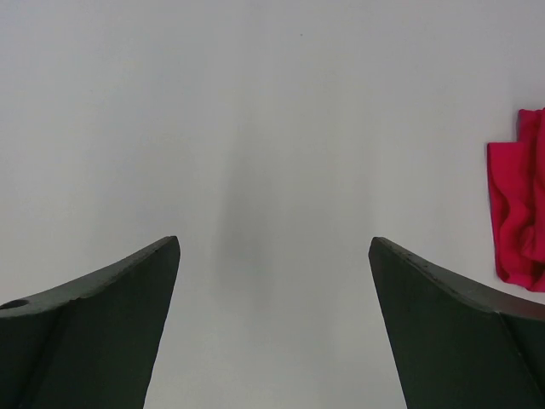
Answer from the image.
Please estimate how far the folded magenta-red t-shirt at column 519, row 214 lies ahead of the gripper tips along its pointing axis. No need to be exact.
5 inches.
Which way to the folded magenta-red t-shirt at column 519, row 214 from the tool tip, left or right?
Right.
